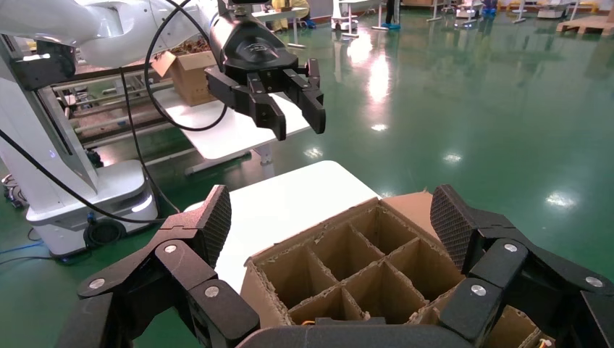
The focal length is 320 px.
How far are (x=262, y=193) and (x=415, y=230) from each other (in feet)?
1.934

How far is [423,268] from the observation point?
511 millimetres

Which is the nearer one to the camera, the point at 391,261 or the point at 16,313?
the point at 391,261

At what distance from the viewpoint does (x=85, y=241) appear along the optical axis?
4.308 ft

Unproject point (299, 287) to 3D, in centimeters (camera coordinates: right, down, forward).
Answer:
(-1.6, 18.2, 52.3)

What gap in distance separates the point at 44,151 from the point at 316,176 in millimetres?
963

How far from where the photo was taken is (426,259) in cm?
49.9

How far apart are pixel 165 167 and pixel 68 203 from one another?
2.680 feet

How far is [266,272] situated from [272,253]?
3.1 centimetres

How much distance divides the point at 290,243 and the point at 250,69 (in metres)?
0.271

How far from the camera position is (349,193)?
3.214 feet

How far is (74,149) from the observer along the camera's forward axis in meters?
1.231

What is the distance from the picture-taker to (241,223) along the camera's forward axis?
882 mm

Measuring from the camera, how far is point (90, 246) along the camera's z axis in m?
1.344

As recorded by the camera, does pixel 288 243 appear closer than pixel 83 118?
Yes

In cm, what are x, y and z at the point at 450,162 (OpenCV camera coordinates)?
(91.0, -10.0, 203.8)

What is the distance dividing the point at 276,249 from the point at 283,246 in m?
0.011

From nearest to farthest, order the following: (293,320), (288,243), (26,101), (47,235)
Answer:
(293,320) → (288,243) → (26,101) → (47,235)

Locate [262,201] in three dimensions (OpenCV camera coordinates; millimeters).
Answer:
(-143, 75, 967)

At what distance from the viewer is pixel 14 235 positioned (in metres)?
1.523

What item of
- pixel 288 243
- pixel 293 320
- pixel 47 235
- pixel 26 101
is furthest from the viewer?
pixel 47 235

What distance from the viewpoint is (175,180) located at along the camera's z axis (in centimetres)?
190.6
